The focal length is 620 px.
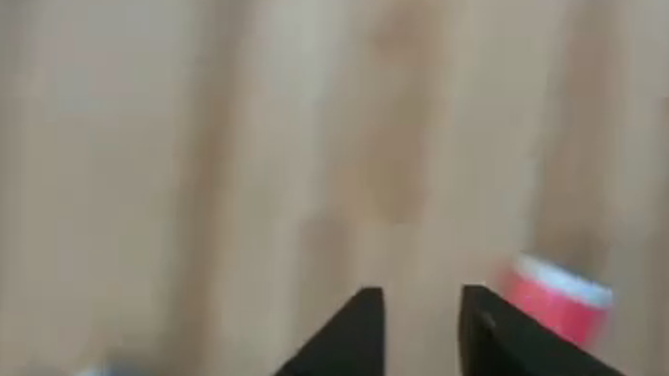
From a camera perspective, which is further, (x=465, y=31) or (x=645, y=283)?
(x=645, y=283)

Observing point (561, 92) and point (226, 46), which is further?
point (561, 92)

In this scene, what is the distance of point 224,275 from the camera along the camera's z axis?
214 millimetres

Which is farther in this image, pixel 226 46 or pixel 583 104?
pixel 583 104

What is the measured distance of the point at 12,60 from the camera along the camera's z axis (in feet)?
0.64

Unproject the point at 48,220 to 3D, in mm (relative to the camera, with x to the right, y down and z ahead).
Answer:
(-91, 10, 202)

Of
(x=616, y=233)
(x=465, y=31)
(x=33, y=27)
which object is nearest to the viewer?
(x=33, y=27)

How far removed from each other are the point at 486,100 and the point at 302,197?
0.244 ft

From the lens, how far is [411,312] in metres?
0.23

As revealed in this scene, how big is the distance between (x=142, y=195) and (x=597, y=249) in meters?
0.17

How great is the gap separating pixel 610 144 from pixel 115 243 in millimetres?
182

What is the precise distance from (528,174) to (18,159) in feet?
0.57

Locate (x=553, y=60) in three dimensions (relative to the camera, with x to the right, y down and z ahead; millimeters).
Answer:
(80, -47, 223)

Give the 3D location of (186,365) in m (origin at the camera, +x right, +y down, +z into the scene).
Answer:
(-0.051, 0.062, 0.216)

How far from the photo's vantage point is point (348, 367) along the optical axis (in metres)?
0.07

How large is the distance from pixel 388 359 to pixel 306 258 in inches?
1.98

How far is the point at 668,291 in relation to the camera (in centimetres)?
24.4

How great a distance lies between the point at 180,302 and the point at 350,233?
0.06 meters

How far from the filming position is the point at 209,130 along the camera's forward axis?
0.679 ft

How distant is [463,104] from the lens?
220 millimetres

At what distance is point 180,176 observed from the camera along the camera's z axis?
207mm

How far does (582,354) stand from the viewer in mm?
76

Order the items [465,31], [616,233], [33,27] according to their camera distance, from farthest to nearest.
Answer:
[616,233], [465,31], [33,27]
